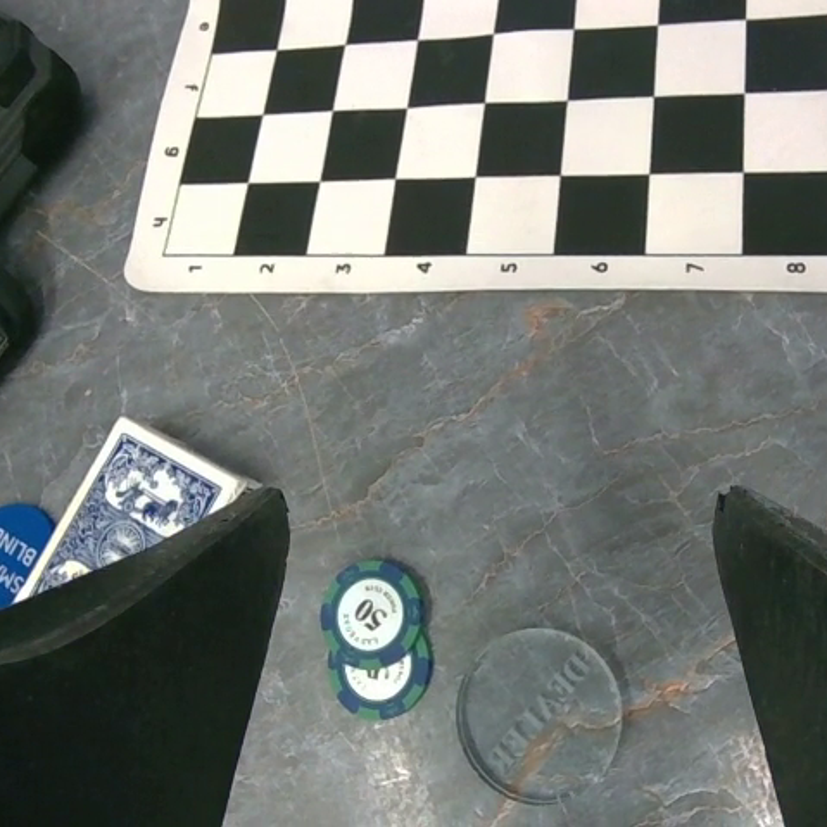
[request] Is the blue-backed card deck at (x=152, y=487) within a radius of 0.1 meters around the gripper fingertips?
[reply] nope
